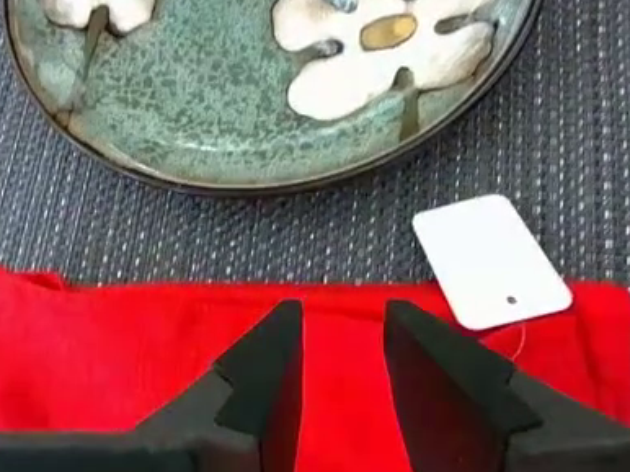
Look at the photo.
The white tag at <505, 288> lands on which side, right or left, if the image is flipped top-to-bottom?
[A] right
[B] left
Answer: A
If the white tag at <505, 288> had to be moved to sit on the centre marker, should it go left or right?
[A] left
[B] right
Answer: A
